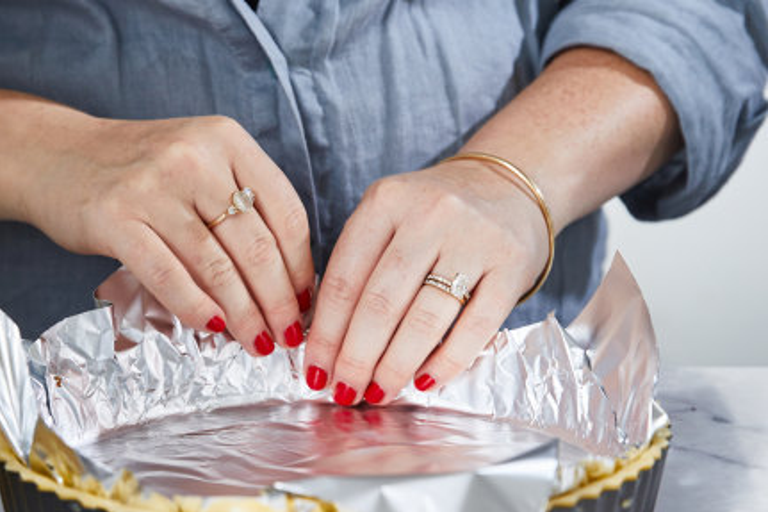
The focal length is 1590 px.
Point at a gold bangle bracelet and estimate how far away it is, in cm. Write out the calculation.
Pixel: (535, 197)
Opposite edges: (492, 154), (549, 273)
Apparent size = √((549 - 492)² + (273 - 154)²) = 132 px
Real size ≈ 5.8 cm
Distance = focal length · real size / apparent size = 1590 · 5.8 / 132 = 69.9 cm
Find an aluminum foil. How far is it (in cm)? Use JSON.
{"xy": [307, 439], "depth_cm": 65.2}
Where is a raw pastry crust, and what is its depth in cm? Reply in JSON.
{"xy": [245, 505], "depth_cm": 52.8}
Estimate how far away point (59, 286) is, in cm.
80.2
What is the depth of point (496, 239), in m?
0.662
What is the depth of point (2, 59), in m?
0.768
